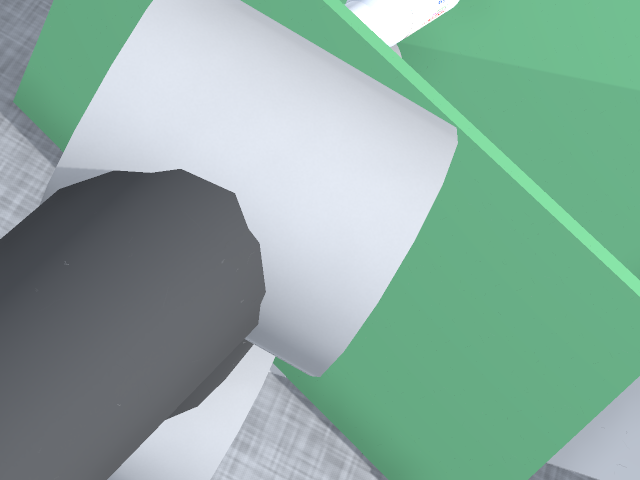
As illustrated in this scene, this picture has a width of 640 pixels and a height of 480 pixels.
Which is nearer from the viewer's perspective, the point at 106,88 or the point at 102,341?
the point at 102,341

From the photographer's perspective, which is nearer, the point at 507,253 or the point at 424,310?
the point at 507,253

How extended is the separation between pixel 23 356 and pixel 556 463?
592 mm

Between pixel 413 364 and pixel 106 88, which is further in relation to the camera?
pixel 413 364

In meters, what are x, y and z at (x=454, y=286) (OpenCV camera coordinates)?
(0.069, 0.024, 0.728)

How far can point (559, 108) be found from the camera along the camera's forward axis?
37.17 inches

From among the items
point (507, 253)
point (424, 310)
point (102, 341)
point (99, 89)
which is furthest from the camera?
point (424, 310)

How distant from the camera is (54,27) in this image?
82.4 cm

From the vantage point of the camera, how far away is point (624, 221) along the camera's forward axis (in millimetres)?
952

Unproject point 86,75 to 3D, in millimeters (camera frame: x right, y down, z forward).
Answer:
(-136, -96, 826)

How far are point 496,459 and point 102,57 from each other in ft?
1.040

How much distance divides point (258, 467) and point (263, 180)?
0.429 metres

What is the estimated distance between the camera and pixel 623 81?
0.907 metres

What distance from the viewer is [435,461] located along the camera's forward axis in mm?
791

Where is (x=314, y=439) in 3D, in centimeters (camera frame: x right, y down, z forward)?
(-0.3, 11.5, 81.6)

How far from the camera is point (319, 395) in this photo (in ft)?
2.704

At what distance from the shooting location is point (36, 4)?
939 millimetres

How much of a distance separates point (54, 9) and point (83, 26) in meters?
0.023

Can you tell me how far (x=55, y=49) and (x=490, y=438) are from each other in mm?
338

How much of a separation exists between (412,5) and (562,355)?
0.271m

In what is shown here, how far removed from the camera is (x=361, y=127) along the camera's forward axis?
15.50 inches

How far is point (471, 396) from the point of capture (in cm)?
75.4

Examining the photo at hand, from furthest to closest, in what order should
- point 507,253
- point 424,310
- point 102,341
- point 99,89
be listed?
point 424,310
point 507,253
point 99,89
point 102,341
